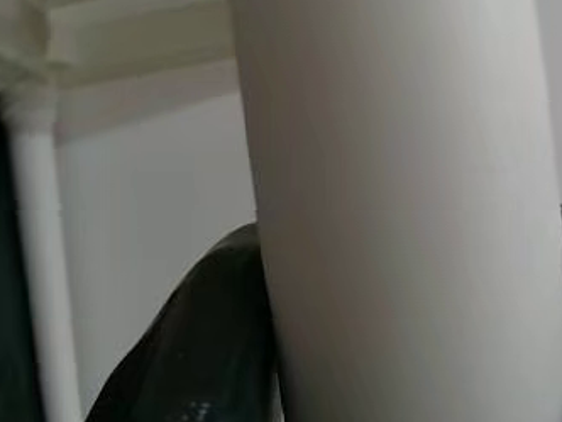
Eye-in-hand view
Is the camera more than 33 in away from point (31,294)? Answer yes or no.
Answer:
No.
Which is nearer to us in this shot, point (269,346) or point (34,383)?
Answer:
Point (269,346).
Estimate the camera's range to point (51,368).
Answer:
23 in.
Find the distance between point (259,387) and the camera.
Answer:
3 in.
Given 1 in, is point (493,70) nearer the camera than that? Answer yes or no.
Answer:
No.
